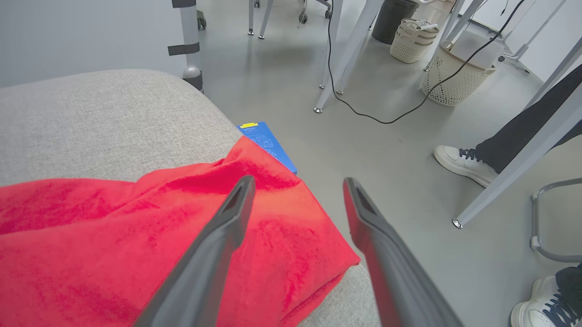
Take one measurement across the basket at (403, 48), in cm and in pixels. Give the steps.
Physical size ≈ 26.2 cm
Opposite edges: (391, 45), (423, 53)
Size in the image = √((423 - 391)² + (53 - 45)²) = 33 px
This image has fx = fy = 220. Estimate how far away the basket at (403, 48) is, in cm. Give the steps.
Depth = focal length × physical size / size in the image = 220 × 26.2 / 33 = 174.7 cm
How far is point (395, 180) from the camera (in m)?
0.991
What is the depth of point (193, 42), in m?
0.513
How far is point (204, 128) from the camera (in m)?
0.282
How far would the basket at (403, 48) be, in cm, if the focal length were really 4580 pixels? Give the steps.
Depth = focal length × physical size / size in the image = 4580 × 26.2 / 33 = 3636.2 cm
